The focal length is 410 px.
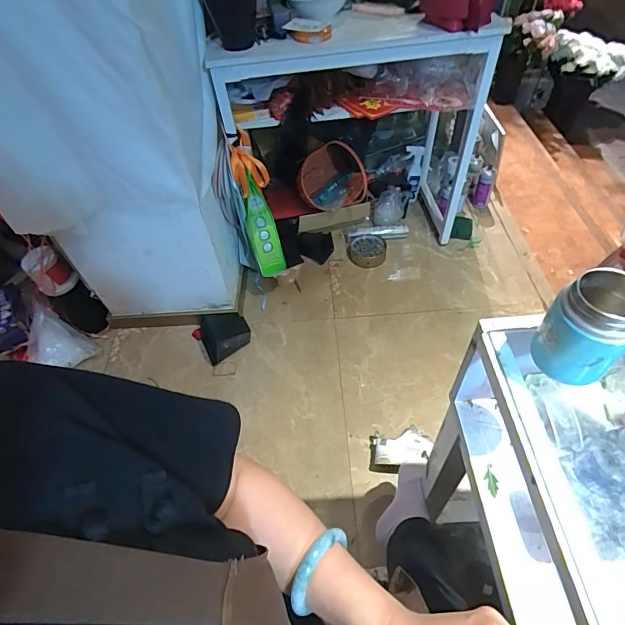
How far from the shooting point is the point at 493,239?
1611mm

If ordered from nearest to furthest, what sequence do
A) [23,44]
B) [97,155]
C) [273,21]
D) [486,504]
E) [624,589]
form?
[624,589]
[486,504]
[23,44]
[97,155]
[273,21]

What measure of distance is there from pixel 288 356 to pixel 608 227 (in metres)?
1.854

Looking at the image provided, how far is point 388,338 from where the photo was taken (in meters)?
1.363

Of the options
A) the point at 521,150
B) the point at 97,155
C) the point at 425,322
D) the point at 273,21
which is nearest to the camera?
the point at 97,155

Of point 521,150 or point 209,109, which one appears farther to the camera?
point 521,150

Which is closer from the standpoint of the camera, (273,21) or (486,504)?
(486,504)

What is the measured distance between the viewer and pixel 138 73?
0.885 meters

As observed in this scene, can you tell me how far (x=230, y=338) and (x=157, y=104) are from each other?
700 millimetres

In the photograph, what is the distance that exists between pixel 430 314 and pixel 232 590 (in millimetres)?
1277

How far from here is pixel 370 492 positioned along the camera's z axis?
108.4 centimetres

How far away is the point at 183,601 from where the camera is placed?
8.52 inches

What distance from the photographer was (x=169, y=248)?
3.982 feet

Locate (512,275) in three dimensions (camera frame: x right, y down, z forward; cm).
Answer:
(72.5, -13.6, 149.9)

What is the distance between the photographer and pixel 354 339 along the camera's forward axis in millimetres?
1368

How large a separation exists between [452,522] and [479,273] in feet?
2.883

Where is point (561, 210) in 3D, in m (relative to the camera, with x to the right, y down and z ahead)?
(1.143, -0.466, 1.896)

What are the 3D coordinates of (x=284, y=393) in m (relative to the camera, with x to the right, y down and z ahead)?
(-0.085, 0.248, 1.270)

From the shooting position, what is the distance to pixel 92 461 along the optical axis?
20.8 centimetres

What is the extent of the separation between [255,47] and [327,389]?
0.976 metres

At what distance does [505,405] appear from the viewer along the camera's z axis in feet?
1.386

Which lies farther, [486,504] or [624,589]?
[486,504]

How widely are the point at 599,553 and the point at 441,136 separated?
1787mm
